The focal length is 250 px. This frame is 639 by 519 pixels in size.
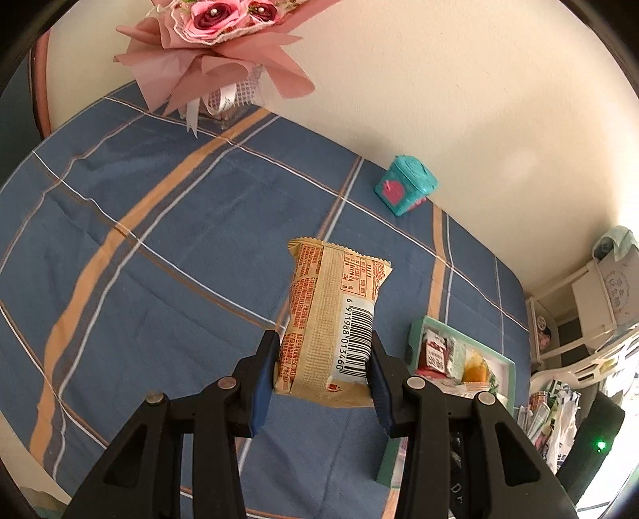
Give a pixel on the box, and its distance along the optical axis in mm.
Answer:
(507, 371), 352 mm

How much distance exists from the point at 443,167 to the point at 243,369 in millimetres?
513

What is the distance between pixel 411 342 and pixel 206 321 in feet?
0.82

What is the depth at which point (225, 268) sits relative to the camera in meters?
0.26

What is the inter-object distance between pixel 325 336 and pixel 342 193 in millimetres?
326

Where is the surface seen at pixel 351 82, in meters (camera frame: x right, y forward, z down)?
(0.061, 0.345, -0.352)

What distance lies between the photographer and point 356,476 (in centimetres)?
20.3

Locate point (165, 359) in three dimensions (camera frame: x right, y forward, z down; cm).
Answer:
(-14.6, 19.2, 8.2)

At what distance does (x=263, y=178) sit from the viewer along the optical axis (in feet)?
1.09

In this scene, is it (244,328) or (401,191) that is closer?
(244,328)

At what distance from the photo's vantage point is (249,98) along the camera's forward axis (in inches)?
10.50

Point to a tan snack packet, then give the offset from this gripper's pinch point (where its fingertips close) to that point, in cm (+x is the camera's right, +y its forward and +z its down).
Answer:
[336, 304], offset (0.8, -3.0, -2.3)

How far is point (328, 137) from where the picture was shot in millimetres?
450

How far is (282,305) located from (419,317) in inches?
7.87

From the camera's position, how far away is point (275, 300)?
26.5cm

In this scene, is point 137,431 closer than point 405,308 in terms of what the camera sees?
Yes

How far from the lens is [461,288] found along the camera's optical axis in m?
0.40

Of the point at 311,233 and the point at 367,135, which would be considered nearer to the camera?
the point at 311,233

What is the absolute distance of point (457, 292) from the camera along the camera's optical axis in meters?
0.39
